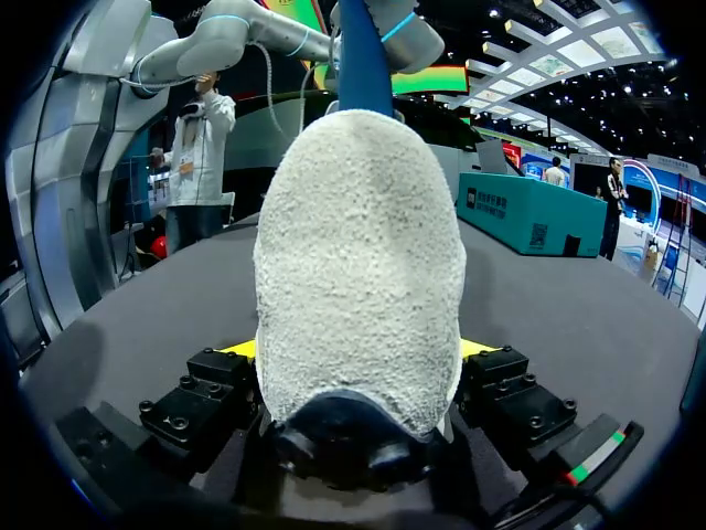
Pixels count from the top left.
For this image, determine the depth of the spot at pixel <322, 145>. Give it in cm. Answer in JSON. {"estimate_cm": 6.4}
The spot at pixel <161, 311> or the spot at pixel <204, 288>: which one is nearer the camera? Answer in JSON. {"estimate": "spot at pixel <161, 311>"}
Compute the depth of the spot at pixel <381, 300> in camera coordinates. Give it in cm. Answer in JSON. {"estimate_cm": 6.1}
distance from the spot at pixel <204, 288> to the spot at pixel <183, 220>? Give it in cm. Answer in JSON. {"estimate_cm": 114.9}
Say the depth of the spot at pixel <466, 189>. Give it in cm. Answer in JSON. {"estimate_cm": 59.7}
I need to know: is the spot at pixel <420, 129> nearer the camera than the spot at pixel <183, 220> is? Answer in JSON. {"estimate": false}
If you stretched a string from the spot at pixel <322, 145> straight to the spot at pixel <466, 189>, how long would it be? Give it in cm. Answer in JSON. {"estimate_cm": 64.3}
